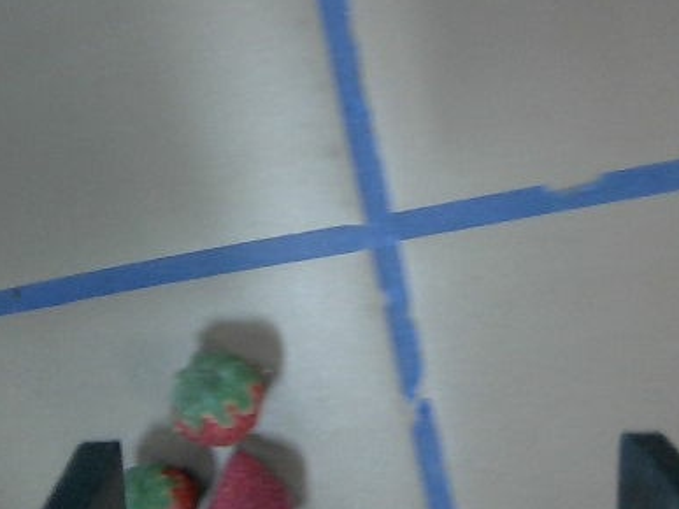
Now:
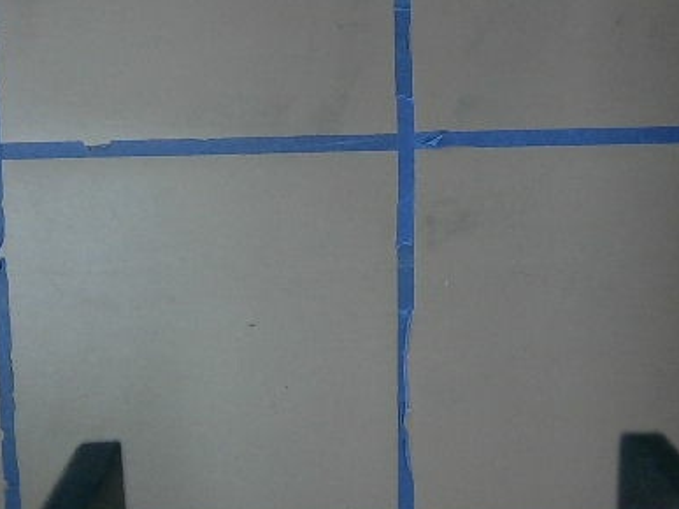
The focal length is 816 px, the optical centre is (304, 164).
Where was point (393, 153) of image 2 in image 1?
out of view
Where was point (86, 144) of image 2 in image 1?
[552, 189]
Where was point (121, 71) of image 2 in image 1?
[605, 41]
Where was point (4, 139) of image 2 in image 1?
[400, 206]
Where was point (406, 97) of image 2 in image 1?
out of view
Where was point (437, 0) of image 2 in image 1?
out of view
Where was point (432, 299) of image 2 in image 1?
out of view
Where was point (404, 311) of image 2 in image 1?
out of view
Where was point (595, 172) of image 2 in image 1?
out of view
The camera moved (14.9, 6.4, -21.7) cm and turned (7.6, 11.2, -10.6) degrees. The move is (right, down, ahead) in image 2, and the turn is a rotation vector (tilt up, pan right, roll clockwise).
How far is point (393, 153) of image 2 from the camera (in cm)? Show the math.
In image 1: out of view, so can't triangulate
Estimated depth ≈ 47.7 cm
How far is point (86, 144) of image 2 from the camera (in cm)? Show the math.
In image 1: (552, 189)
Lens distortion: small
With the camera's turn undone = (552, 189) rotated by (-7.6, -11.2, 10.6) degrees = (370, 325)
Disparity in x = 370 - 86 = 284 px
Pixels from centre = 370 - 304 = 66 px
Depth = (focal length × move right - pixels from centre × move ahead) / disparity = (816 × 14.9 - 66 × (-21.7)) / 284 = (12158.4 - (-1432.2)) / 284 = 13590.6 / 284 = 47.9 cm
